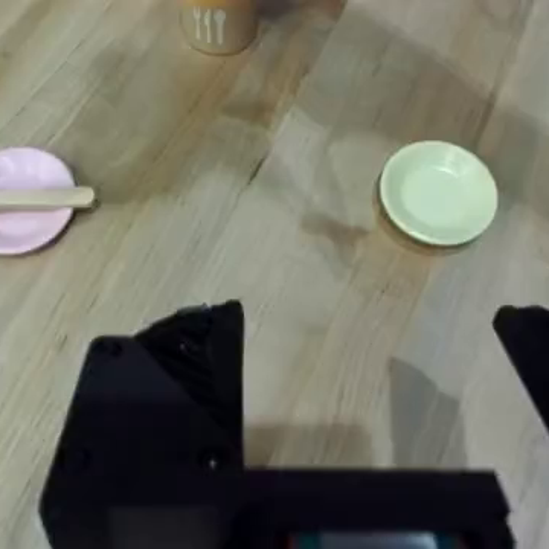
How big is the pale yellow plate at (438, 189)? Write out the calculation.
Actual size ≈ 7.9 cm
Edges: (380, 193), (496, 193)
Apparent size = 496 - 380 = 116 px
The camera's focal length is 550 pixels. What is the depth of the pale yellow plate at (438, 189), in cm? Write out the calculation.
Depth = focal length × actual size / apparent size = 550 × 7.9 / 116 = 37.5 cm
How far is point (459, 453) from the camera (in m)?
0.33
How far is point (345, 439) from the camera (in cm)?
33.0
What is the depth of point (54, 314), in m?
0.35
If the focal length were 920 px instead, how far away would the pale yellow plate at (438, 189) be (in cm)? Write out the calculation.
Depth = focal length × actual size / apparent size = 920 × 7.9 / 116 = 62.7 cm
